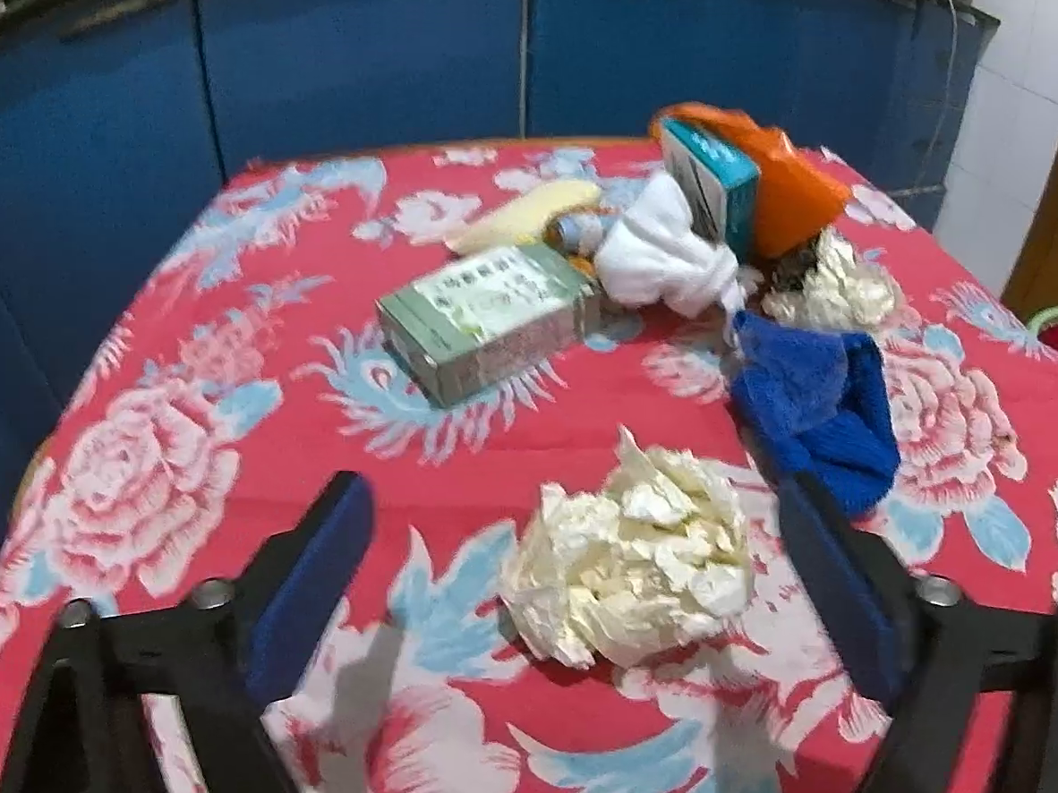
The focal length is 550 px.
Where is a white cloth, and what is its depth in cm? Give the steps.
Position in the image: (665, 259)
Endpoints: (621, 211), (702, 313)
Size in the image = √((702 - 621)² + (313 - 211)²) = 130 px
Actual size ≈ 5.8 cm
Distance from the camera = focal length × actual size / size in the image = 550 × 5.8 / 130 = 24.5 cm
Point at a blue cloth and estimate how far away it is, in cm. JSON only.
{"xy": [813, 406], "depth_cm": 19.0}
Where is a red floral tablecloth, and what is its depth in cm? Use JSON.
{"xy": [173, 482], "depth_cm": 17.5}
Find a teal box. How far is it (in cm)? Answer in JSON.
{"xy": [710, 178], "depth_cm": 22.7}
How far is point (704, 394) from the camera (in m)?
0.231
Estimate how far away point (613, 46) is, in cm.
66.5
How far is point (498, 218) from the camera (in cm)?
30.5
